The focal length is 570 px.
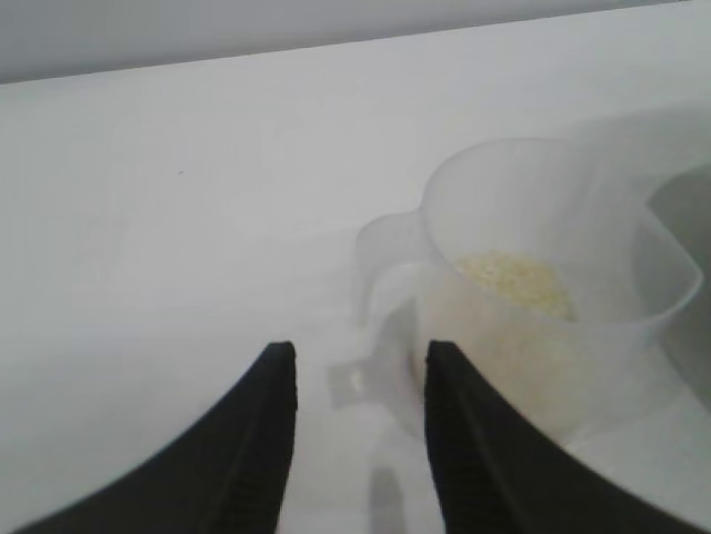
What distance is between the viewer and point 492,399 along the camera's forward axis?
97mm

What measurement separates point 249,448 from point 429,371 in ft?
0.148

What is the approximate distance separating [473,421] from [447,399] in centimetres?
1.3

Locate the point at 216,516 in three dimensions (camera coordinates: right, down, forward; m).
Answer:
(-0.016, 0.029, 0.063)

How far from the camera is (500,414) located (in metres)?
0.092

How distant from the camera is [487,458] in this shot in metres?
0.078

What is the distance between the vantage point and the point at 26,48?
353 mm

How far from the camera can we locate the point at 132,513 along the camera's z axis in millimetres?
64

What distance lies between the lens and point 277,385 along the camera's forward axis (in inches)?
3.90

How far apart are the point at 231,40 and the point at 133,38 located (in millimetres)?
61

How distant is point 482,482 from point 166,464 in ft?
0.137

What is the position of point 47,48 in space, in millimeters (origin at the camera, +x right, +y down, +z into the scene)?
(-194, -125, 356)

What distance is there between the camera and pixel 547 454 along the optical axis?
8.0cm

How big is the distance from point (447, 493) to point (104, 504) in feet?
0.197

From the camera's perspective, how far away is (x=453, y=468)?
9.7 centimetres

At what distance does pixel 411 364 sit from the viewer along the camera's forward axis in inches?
7.18

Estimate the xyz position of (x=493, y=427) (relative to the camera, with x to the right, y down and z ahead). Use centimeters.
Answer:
(2.0, 2.6, 8.7)
